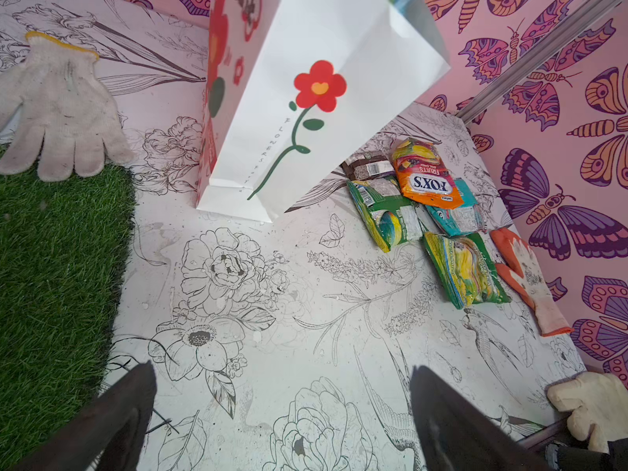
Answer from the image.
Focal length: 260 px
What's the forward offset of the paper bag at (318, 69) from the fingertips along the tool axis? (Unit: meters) Still 0.142 meters.
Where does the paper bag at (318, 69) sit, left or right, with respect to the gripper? Pretty sure it's right.
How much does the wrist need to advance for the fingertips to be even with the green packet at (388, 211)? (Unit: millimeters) 353 millimeters in the pointing direction.
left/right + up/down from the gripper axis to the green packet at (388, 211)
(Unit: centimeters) It's 18.9 centimeters to the right and 8.8 centimeters down.
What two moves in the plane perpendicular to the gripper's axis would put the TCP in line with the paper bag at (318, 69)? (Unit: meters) To line the gripper up with the paper bag at (318, 69) in its own frame, it should move 0.028 meters to the right and 0.098 meters up.
